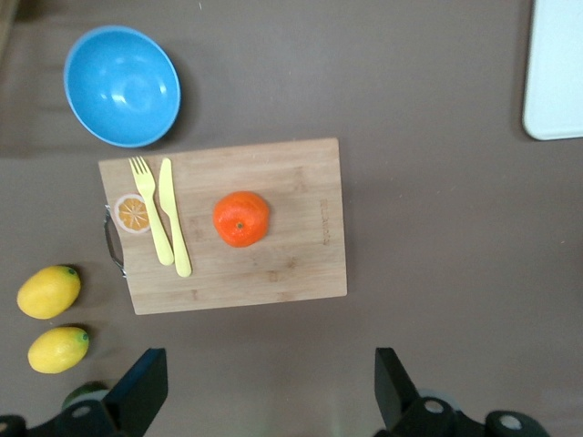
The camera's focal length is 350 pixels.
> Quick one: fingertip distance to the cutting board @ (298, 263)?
About 36.4 centimetres straight-line.
